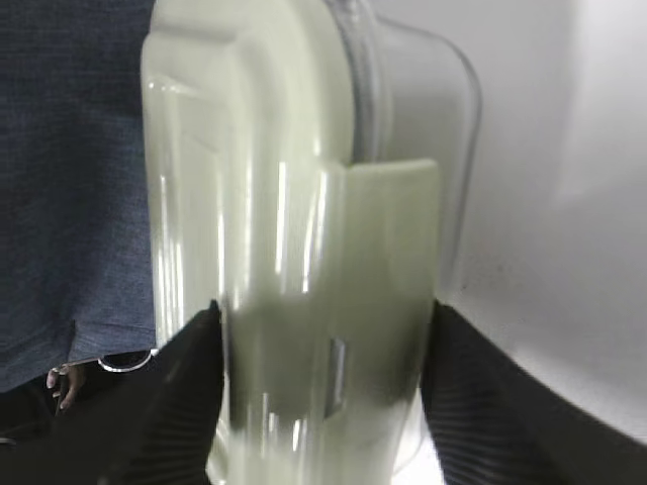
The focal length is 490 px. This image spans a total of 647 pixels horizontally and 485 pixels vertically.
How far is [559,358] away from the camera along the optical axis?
11.3cm

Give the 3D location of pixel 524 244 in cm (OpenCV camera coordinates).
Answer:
(4.6, 0.5, 11.7)

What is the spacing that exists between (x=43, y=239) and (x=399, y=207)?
16.0 cm

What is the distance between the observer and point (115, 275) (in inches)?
8.73

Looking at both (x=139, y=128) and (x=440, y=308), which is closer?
(x=440, y=308)

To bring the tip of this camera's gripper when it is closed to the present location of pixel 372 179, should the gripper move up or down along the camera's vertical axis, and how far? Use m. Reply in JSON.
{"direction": "up", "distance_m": 0.033}

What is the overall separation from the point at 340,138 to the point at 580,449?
5.8 centimetres

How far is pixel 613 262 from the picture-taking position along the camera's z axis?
99mm

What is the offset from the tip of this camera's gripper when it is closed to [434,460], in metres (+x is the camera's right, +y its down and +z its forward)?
(0.035, 0.049, 0.037)

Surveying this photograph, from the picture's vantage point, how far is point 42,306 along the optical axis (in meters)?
0.214

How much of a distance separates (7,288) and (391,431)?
0.526ft

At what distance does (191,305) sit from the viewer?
0.144 m

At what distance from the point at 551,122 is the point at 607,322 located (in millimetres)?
43

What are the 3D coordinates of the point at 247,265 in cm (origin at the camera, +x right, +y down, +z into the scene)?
(-1.6, 0.8, 10.2)

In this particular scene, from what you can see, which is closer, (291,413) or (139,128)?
(291,413)

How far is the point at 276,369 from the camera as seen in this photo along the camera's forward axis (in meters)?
0.104

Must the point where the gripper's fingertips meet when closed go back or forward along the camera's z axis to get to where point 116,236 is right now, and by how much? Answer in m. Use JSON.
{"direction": "forward", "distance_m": 0.088}

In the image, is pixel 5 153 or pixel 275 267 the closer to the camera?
pixel 275 267

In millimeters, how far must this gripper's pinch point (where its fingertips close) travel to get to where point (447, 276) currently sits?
39

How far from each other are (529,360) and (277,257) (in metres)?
0.068

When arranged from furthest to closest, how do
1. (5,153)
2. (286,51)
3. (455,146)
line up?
(5,153), (455,146), (286,51)

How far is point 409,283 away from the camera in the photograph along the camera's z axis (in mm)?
101

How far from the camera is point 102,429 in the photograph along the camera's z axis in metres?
0.070

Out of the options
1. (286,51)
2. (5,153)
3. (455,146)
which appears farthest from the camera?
(5,153)

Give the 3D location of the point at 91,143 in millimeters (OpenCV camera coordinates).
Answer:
(-86, -29, 184)

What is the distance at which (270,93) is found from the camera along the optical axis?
92 millimetres

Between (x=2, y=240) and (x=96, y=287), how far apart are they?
49 millimetres
